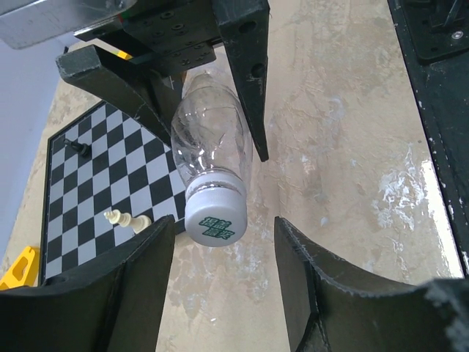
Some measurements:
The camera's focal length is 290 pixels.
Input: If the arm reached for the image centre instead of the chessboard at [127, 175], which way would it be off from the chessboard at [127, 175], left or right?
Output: right
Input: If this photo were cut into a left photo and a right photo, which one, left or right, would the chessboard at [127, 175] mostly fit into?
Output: left
